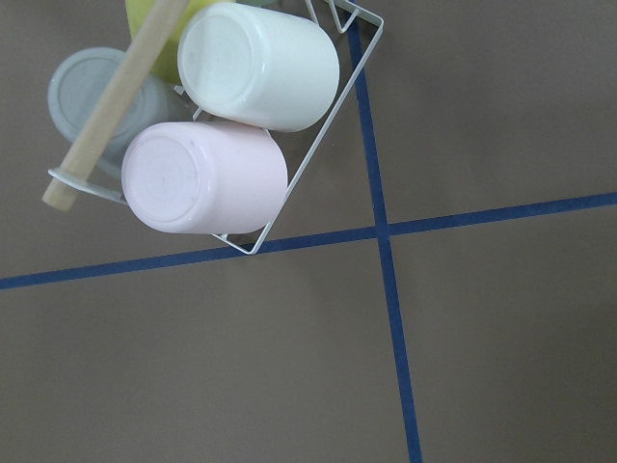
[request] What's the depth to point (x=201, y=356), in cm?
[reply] Somewhere near 38.4 cm.
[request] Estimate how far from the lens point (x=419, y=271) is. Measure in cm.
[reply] Looks like 36.8 cm.
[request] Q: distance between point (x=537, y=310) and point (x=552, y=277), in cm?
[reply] About 2.9 cm, straight-line.
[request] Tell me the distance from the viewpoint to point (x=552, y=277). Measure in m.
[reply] 0.356 m from the camera.
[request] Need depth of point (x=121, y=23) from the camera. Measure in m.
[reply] Depth: 0.413 m.
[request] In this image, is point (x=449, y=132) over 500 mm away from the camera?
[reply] no
